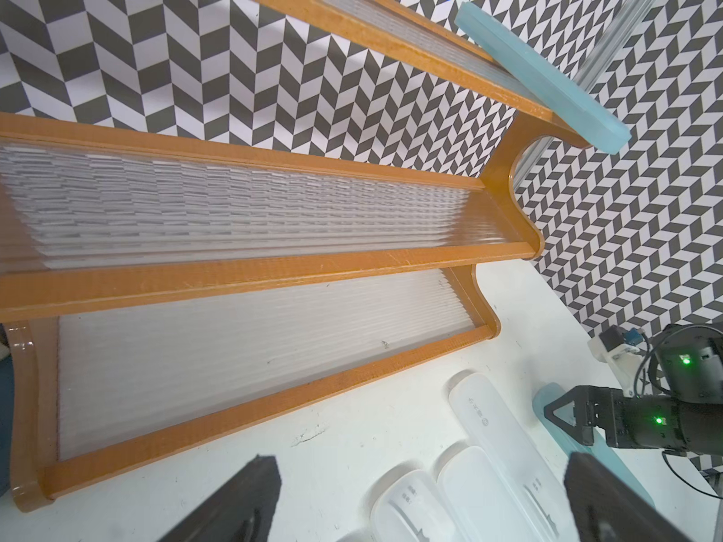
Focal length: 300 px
Q: distance camera the spot at pixel 42,83
Use centimetres.
A: About 30.5 cm.
Q: Report the point-to-point distance between the spot at pixel 42,83 and the spot at pixel 712,228. Use centimetres.
A: About 88.5 cm.
Q: Need depth of the spot at pixel 715,470 from the camera. Use centimetres.
A: About 46.6 cm.
Q: which is deeper the spot at pixel 531,383 or the spot at pixel 326,212
A: The spot at pixel 531,383.
